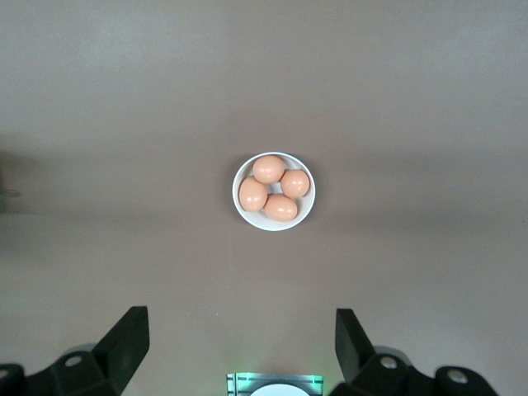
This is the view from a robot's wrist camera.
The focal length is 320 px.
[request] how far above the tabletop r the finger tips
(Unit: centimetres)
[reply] About 35.0 cm
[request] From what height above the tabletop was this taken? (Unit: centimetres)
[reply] About 48.3 cm
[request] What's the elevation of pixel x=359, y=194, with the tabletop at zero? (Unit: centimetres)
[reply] About 0.0 cm
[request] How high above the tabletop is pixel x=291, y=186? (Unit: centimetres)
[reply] About 4.5 cm
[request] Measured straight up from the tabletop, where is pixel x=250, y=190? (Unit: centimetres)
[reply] About 3.9 cm
